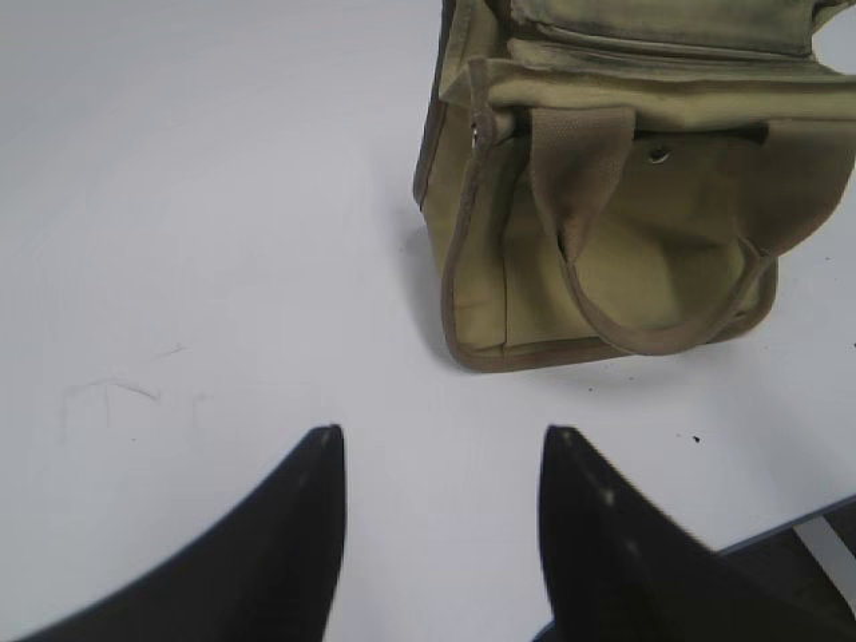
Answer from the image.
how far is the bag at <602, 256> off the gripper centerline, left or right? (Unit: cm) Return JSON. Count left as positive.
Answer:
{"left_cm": -9.9}
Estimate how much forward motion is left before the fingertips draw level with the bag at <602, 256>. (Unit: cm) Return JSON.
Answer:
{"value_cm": 27.6}
